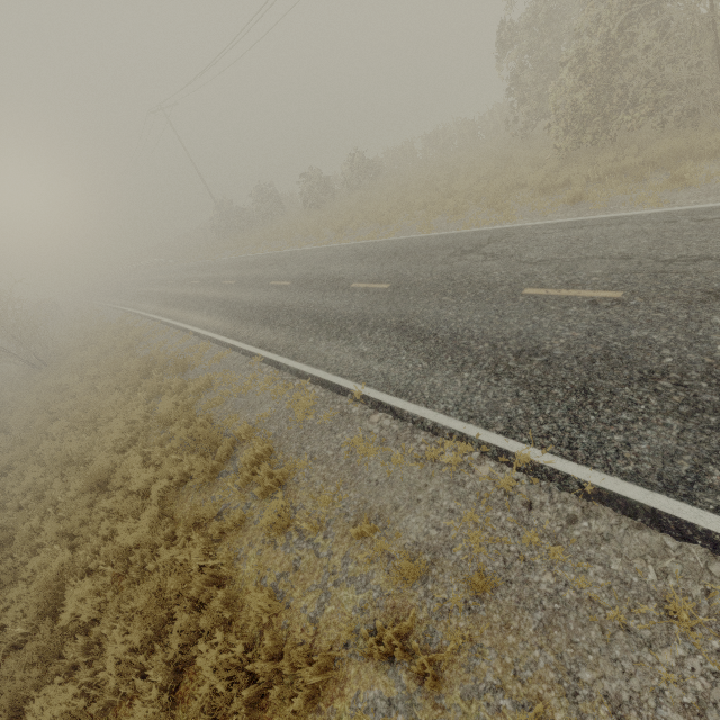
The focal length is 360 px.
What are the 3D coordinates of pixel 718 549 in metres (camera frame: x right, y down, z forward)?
(3.38, 1.79, 3.40)

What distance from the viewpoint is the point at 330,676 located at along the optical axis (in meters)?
3.79

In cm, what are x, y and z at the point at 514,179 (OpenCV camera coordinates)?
(611, -713, 1421)

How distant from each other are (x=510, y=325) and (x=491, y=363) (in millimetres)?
1081

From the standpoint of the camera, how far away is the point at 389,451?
239 inches

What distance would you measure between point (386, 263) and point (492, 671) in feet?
35.5

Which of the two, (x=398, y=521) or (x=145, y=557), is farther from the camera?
(x=145, y=557)

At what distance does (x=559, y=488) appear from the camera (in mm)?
4453

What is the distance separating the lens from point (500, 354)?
646cm

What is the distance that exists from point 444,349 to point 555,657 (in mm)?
4922

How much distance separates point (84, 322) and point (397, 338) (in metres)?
31.4

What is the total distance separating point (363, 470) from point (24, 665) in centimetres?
565

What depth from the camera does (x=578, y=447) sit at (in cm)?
461

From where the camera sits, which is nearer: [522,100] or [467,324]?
[467,324]

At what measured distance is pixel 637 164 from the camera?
10.1m

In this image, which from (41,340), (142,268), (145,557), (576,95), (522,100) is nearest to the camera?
(145,557)

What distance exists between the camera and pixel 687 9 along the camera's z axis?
26.9 feet

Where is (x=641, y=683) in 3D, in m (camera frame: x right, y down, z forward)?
(2.35, 2.70, 3.00)

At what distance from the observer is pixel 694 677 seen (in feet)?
9.50

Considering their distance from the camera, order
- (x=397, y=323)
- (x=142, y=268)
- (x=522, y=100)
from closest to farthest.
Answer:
(x=397, y=323)
(x=522, y=100)
(x=142, y=268)

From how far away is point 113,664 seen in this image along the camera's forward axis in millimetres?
4707

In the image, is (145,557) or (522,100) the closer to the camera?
(145,557)
